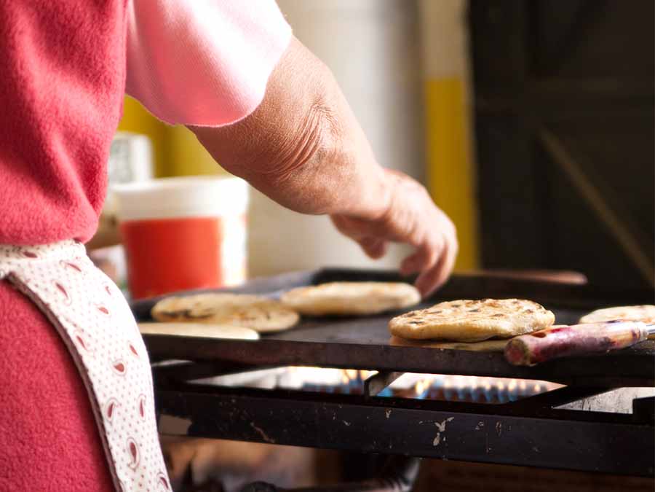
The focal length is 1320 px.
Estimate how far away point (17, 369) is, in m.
0.873
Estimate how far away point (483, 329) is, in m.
1.024
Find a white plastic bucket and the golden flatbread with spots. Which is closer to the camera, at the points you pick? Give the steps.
White plastic bucket: pixel (183, 233), depth ≈ 165.2 cm
Golden flatbread with spots: pixel (473, 321), depth ≈ 103.6 cm
Compare the depths: 103.6 < 165.2
Answer: golden flatbread with spots
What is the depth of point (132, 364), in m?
0.921
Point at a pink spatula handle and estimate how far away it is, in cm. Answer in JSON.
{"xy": [573, 341], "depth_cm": 92.7}
